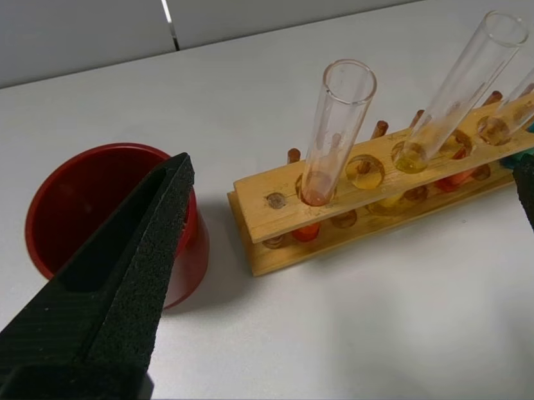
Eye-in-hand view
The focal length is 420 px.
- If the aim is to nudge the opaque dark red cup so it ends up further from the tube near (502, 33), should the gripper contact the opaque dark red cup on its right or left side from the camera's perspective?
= right
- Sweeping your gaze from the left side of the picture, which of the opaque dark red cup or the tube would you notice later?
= the tube
